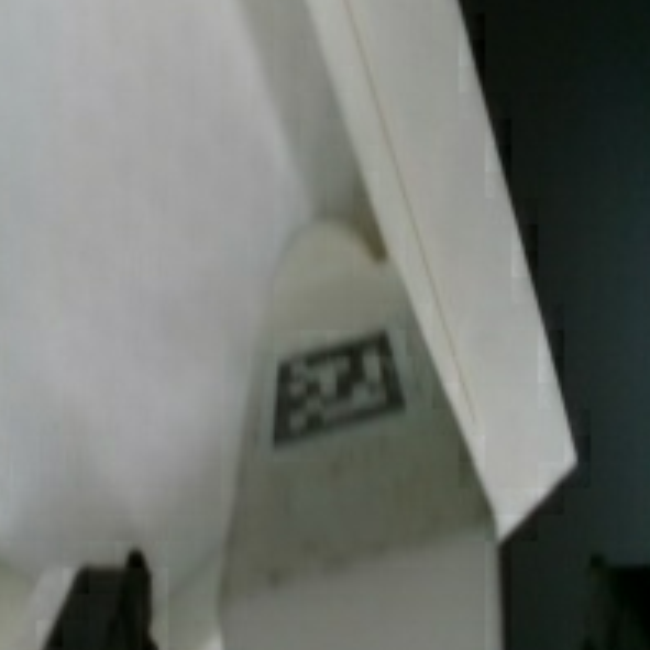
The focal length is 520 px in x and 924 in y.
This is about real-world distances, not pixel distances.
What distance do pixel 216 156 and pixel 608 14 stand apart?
0.109 m

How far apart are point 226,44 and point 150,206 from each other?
1.25 inches

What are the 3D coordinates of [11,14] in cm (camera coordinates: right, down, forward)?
(-7.7, -4.3, 13.0)

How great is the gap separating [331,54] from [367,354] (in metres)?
0.040

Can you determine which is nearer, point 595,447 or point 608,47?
point 608,47

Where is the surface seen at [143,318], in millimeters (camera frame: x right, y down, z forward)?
(-51, -1, 146)

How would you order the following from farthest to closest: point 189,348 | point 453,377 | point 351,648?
point 189,348, point 453,377, point 351,648

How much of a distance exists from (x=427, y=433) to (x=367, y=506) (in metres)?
0.012

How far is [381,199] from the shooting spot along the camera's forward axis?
11.7 cm

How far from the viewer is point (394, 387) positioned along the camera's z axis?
0.274 feet

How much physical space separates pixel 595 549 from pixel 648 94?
0.271 ft

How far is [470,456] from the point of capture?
0.068 metres

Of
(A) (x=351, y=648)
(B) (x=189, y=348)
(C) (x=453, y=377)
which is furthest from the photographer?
(B) (x=189, y=348)

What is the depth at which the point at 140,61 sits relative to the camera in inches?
5.27

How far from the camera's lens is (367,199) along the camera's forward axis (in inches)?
5.69

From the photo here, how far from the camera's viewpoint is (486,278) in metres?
0.122

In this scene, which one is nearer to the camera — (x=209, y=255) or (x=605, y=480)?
(x=209, y=255)

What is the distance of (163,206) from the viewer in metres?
0.141

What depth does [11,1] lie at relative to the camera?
12.9 centimetres

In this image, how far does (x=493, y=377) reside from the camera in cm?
12.7

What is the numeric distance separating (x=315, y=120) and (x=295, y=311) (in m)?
0.039

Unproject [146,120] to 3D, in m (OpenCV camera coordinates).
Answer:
(-0.046, -0.030, 0.137)

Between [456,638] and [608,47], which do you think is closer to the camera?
[456,638]
